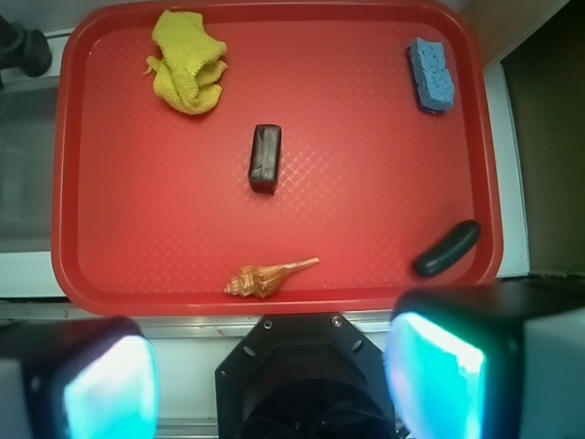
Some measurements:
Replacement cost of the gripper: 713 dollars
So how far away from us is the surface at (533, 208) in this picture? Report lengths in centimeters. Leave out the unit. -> 30.2
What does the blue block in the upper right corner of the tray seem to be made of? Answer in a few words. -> Sponge-like foam
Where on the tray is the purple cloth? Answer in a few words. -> The cloth is yellow, at the upper left.
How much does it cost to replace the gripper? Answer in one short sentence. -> Replacing the gripper costs 713 dollars.
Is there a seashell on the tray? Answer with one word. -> Yes
